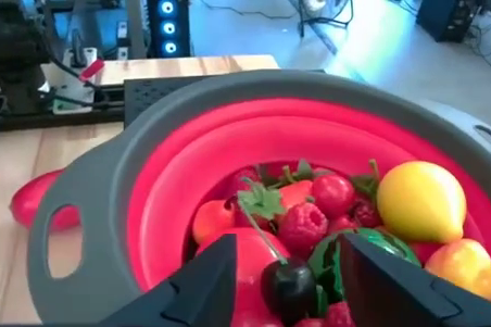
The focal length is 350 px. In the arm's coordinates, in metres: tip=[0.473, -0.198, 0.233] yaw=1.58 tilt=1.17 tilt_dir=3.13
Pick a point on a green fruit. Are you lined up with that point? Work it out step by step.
Green fruit: pixel (325, 259)
Where the gripper would land if lowered straight down: (282, 318)
Error right in the image ≈ 0.021 m
Error up in the image ≈ 0.029 m
Image right, in the arm's axes = (cos(yaw), sin(yaw)) = (cos(1.58), sin(1.58)) = (-0.009, 1.000)
Image up, in the arm's axes = (-sin(yaw), cos(yaw)) = (-1.000, -0.009)
Move = error right × image right + error up × image up = 0.021 × (-0.009, 1.000) + 0.029 × (-1.000, -0.009) = (-0.029, 0.021) m
Goal = tip + move = (0.473, -0.198) + (-0.029, 0.021) = (0.444, -0.177) m
Length of the move = √((-0.029)² + 0.021²) = 0.036 m
Lined up (within 0.02 m)? 0.036 ≥ 0.02, so no
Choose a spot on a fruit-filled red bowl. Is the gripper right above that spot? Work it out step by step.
Fruit-filled red bowl: pixel (257, 117)
Where the gripper would land if lowered straight down: (282, 318)
Error right in the image ≈ -0.011 m
Error up in the image ≈ 0.131 m
Image right, in the arm's axes = (cos(yaw), sin(yaw)) = (cos(1.58), sin(1.58)) = (-0.009, 1.000)
Image up, in the arm's axes = (-sin(yaw), cos(yaw)) = (-1.000, -0.009)
Move = error right × image right + error up × image up = -0.011 × (-0.009, 1.000) + 0.131 × (-1.000, -0.009) = (-0.131, -0.012) m
Goal = tip + move = (0.473, -0.198) + (-0.131, -0.012) = (0.342, -0.210) m
Length of the move = √((-0.131)² + (-0.012)²) = 0.132 m
Lined up (within 0.02 m)? 0.132 ≥ 0.02, so no
